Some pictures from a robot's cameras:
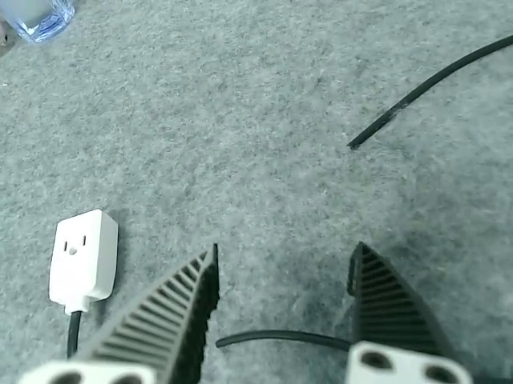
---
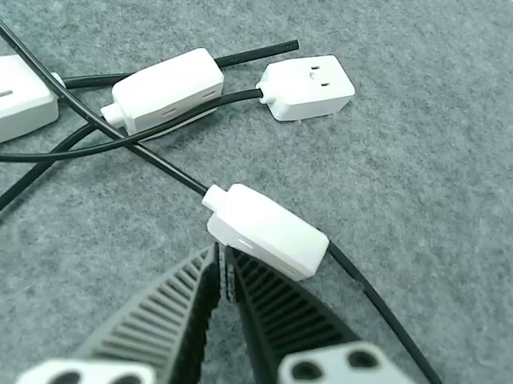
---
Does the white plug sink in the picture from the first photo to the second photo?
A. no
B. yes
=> A.
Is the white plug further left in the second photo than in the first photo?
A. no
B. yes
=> A.
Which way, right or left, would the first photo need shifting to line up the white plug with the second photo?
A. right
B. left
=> A.
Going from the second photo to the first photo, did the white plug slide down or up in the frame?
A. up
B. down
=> B.
